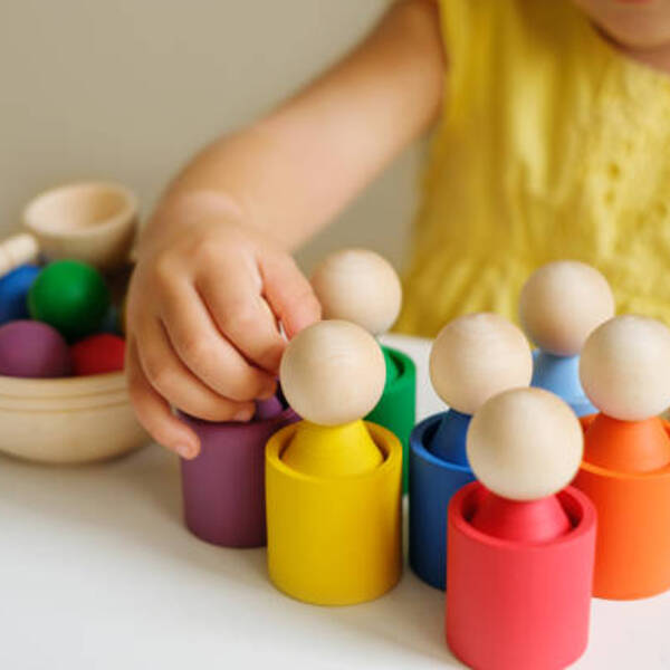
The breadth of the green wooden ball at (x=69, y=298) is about 29 mm.
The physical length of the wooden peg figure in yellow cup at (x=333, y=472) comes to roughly 86 mm.
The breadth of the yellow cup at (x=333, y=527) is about 40 mm.
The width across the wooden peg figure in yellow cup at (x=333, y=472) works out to 40 mm.
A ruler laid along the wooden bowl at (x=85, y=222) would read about 49 mm.
